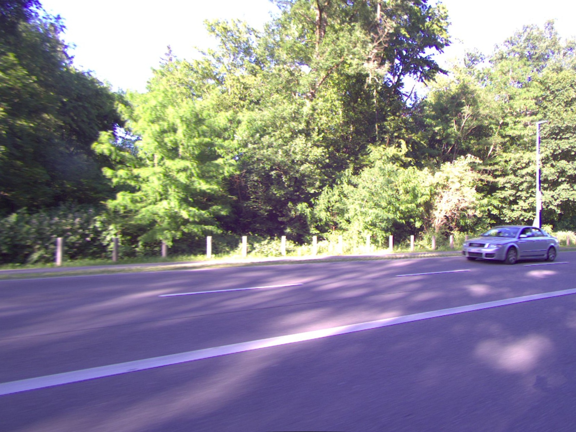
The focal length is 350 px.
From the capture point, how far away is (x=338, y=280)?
8.07 meters

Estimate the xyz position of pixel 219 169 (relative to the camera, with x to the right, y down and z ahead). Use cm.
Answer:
(-331, -218, 1731)

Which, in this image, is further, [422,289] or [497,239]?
[497,239]

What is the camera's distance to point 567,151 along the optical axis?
24964 mm

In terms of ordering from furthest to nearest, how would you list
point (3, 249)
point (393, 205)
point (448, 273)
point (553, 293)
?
point (393, 205)
point (3, 249)
point (448, 273)
point (553, 293)

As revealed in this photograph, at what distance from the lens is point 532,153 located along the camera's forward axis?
24448mm

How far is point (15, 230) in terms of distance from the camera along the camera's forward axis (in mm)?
12208

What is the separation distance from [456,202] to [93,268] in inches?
891

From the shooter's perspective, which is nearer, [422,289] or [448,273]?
[422,289]

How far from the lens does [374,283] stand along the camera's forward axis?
7710 mm

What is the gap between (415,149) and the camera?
1003 inches

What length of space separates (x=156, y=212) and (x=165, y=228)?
4.22ft

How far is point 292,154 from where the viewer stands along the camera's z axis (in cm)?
1945

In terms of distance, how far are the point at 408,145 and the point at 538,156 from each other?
11587mm

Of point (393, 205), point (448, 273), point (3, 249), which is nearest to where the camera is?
point (448, 273)

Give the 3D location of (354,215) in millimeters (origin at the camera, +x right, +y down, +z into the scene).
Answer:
(3545, -9, 18782)

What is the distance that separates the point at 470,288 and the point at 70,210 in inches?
630

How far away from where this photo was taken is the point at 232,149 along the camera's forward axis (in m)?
21.6

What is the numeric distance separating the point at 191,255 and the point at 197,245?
1060 millimetres

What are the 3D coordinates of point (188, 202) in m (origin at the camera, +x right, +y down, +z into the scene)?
(-4.49, -0.56, 16.30)

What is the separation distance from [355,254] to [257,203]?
26.7 feet

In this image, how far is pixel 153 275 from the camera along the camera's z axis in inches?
332

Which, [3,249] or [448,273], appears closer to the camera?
[448,273]
